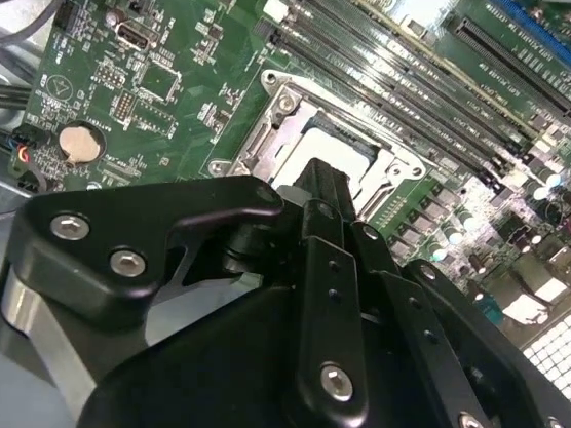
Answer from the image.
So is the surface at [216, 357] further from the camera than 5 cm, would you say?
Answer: Yes
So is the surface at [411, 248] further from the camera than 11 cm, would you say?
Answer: Yes
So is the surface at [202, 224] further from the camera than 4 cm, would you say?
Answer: Yes
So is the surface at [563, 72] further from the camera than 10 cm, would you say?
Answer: Yes
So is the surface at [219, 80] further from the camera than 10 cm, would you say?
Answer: Yes
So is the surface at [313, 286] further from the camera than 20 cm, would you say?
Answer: No
